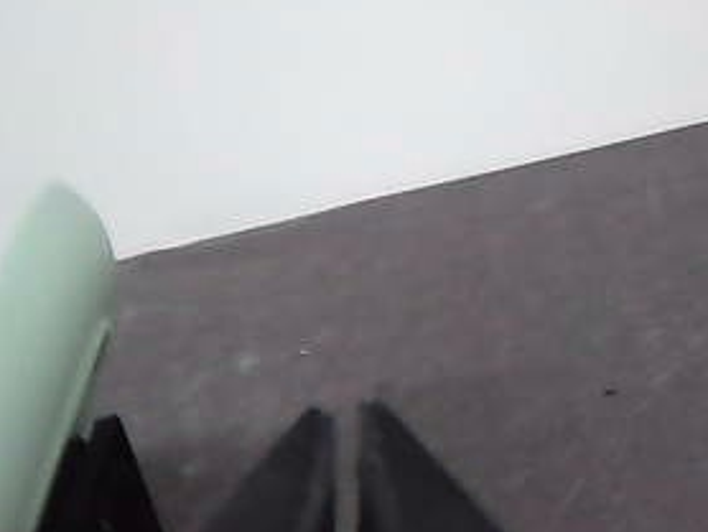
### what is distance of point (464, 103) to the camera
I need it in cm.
Relative to the camera, point (464, 103) sits at a depth of 73.6 cm.

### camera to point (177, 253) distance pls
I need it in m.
The z-distance from the camera to point (177, 253) is 0.774 m.

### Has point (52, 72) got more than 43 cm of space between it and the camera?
Yes.

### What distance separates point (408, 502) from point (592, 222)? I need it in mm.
In the real scene, point (408, 502) and point (592, 222) are separated by 571 mm, point to point.

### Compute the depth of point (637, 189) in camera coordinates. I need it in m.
The range from the camera to point (637, 189) is 0.681 m.

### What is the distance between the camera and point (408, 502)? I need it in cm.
From the viewpoint of this photo, point (408, 502) is 10.3 cm away.

